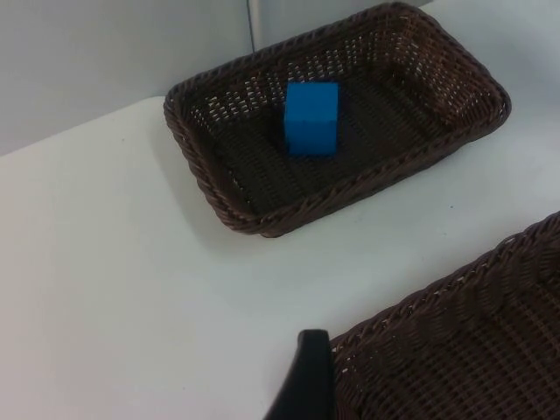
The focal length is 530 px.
Input: How wide is the blue cube where the fingers would close on it?
Output: 4.8 cm
Input: Guess the length of the blue cube.
Output: 6.9 cm
